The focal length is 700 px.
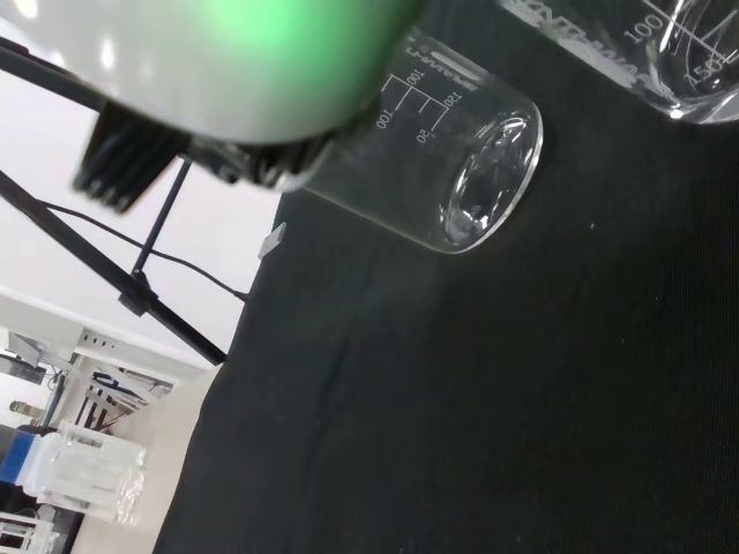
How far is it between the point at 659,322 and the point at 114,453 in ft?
2.022

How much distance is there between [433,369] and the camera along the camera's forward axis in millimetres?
233

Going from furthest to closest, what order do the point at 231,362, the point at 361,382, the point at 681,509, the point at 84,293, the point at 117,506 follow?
the point at 84,293, the point at 117,506, the point at 231,362, the point at 361,382, the point at 681,509

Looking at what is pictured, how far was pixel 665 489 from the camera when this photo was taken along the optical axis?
0.134m

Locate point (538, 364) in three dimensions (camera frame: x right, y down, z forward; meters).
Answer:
(0.043, 0.022, 0.184)

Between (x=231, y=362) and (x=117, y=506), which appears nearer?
(x=231, y=362)

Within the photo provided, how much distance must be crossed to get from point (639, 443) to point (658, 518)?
0.016 metres

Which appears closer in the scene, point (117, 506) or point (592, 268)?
point (592, 268)

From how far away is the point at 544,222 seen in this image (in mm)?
210

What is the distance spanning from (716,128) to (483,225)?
0.294ft

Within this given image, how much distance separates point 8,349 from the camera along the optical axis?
2293 millimetres

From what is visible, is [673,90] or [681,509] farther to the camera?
[673,90]

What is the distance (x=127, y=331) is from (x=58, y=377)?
152.3 cm

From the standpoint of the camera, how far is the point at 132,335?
2199 millimetres

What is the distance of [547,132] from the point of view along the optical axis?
9.06 inches

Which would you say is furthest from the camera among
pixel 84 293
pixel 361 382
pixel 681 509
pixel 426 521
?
pixel 84 293

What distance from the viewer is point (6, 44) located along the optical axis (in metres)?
0.783

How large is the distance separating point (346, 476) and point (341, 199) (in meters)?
0.101

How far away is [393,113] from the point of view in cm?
26.6

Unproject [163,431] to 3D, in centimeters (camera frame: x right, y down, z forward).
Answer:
(-18.6, 13.6, 63.3)

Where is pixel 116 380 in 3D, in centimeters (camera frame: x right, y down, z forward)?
(-112.3, 44.5, 311.2)

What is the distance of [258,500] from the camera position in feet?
1.091

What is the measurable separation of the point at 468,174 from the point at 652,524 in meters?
0.158
